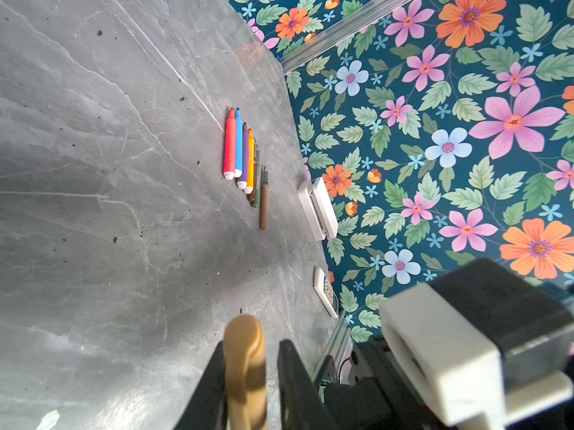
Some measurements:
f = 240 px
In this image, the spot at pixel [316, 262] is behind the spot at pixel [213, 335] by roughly 360 millimetres.
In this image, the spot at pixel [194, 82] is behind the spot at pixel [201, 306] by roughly 72 millimetres.
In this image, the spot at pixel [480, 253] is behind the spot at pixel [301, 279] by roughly 122 millimetres.
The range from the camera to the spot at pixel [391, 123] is 680 millimetres.
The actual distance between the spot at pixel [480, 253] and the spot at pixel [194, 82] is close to 702 millimetres.
